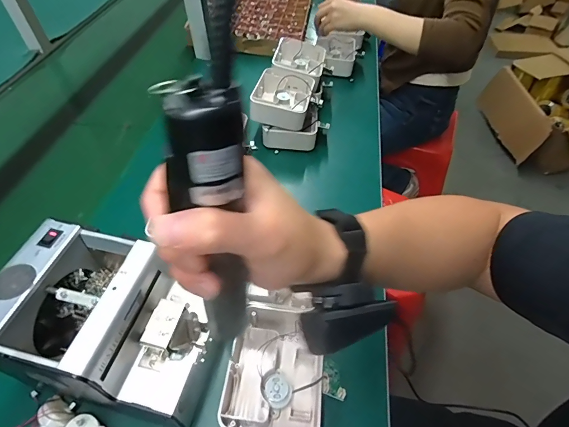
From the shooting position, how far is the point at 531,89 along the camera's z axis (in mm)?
1711

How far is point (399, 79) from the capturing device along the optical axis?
0.988 meters

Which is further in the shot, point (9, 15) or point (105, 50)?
point (105, 50)

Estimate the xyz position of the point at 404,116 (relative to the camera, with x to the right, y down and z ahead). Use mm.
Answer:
(347, -279, 1007)

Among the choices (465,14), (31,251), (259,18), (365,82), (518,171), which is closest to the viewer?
(31,251)

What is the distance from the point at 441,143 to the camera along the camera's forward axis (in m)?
1.073

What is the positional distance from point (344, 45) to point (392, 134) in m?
0.288

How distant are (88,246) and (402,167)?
1020 millimetres

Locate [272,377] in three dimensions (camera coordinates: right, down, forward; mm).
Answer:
(-12, 169, 360)

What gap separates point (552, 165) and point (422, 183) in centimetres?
83.8

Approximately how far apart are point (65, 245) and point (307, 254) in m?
0.251

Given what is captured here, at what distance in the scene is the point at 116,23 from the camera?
102.9cm

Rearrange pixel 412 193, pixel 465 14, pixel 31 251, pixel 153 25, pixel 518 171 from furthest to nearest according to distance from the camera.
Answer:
1. pixel 518 171
2. pixel 412 193
3. pixel 153 25
4. pixel 465 14
5. pixel 31 251

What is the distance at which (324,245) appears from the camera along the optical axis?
0.749 feet

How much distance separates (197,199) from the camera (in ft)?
0.567

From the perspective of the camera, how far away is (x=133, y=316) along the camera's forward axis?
306 mm

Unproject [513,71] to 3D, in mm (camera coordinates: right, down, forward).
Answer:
(1103, -684, 1681)

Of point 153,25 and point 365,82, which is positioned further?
point 153,25

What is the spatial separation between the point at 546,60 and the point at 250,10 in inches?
60.60

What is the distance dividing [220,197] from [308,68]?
647mm

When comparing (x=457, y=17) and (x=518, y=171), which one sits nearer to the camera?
(x=457, y=17)

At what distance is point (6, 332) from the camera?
282mm

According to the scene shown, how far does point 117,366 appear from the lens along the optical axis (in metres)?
0.316
